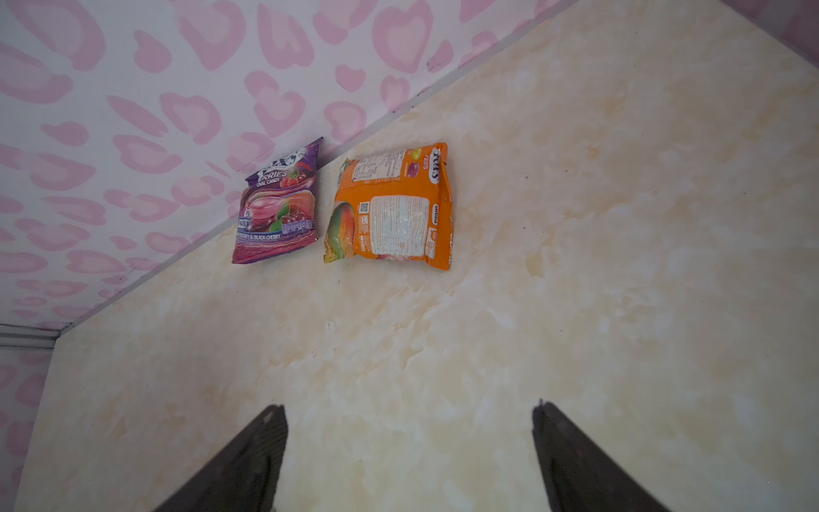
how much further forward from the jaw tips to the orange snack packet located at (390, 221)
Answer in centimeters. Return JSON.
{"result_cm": 21.3}

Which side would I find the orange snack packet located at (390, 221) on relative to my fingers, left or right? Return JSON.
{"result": "left"}

